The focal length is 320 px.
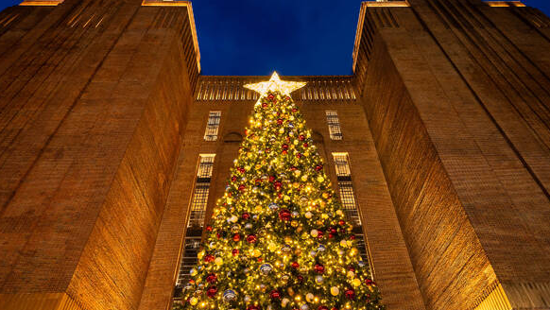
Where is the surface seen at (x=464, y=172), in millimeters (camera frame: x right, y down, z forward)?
(5233, 478, 8853)

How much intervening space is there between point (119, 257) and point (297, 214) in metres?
5.85

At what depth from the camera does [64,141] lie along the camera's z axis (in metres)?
9.44

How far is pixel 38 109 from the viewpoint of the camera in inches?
401

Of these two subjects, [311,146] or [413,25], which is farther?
[413,25]

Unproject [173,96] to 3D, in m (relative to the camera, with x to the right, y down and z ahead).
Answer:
(-4.41, -2.53, 13.86)

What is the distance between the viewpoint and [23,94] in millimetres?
10588

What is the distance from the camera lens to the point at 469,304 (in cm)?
810

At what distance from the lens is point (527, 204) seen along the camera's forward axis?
8.12m

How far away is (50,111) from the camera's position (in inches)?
401

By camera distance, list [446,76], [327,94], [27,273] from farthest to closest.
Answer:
[327,94]
[446,76]
[27,273]

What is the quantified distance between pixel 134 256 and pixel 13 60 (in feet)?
28.2

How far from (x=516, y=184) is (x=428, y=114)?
3.17m

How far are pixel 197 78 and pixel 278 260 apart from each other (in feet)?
46.3

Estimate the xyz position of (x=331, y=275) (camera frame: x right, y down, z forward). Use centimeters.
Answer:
(96, 206, 555)

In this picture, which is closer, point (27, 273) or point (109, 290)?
point (27, 273)

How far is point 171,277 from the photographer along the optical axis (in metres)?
10.8

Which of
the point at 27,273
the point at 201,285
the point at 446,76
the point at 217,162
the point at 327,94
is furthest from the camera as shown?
the point at 327,94

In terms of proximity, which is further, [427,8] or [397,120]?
[427,8]

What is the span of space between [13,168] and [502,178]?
1317 centimetres

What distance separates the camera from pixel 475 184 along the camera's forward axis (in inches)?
337

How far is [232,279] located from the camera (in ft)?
18.4

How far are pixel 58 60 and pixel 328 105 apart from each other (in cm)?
1191
